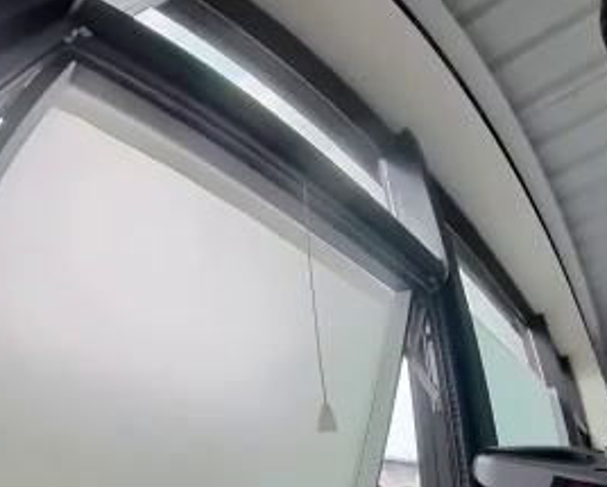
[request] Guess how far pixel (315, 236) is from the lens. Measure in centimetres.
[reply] I'd say 68.8cm.
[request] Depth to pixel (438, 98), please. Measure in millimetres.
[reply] 1216mm, roughly.
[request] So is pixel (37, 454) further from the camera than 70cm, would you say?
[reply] no
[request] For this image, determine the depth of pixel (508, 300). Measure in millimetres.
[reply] I'd estimate 1888mm.
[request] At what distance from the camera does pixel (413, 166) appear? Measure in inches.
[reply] 45.6in from the camera.
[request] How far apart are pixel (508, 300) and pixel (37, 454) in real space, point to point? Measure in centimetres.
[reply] 224.6cm or so.
